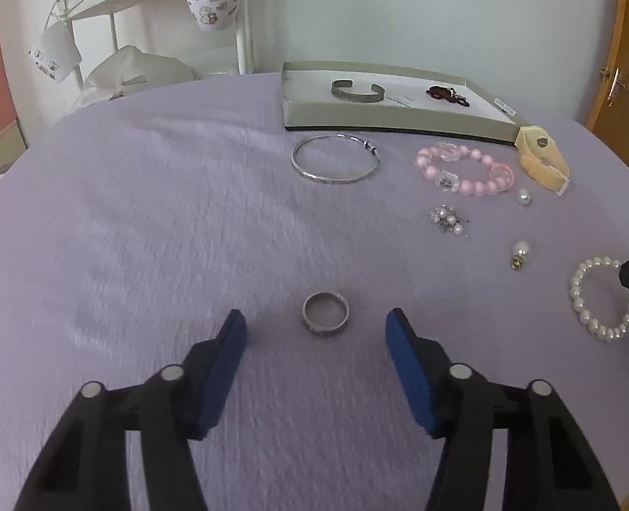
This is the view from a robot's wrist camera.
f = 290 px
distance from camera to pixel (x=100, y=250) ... 0.152 m.
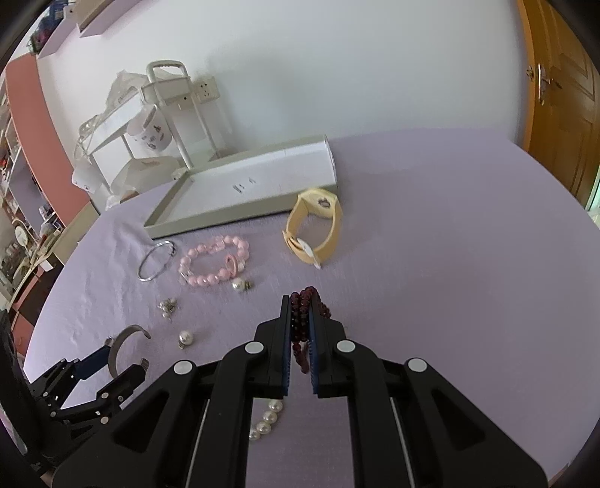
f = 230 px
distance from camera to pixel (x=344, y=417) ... 0.116 m.
